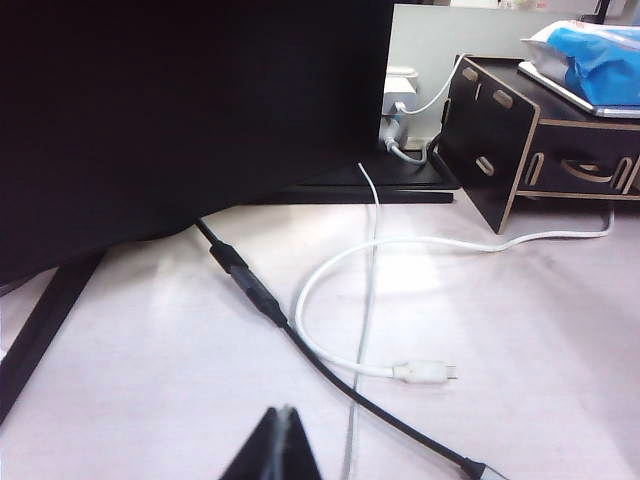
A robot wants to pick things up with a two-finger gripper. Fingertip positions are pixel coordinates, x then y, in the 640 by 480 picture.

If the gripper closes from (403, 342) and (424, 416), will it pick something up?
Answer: Yes

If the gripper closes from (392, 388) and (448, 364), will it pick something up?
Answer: No

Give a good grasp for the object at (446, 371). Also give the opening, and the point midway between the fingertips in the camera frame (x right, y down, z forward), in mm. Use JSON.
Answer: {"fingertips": [[414, 354], [428, 400]], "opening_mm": 35, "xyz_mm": [56, 82, 276]}

